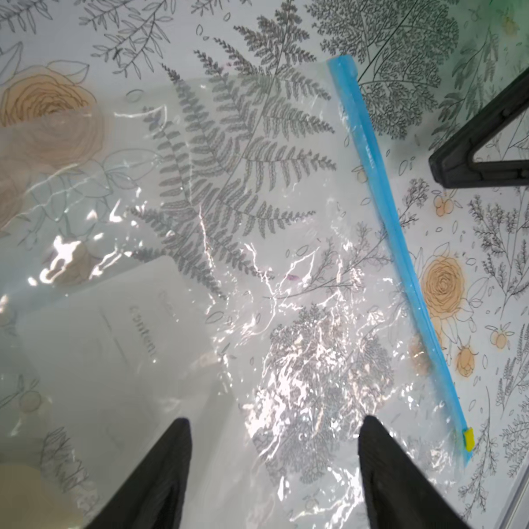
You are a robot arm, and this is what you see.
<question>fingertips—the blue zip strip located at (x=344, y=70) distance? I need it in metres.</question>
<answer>0.180</answer>
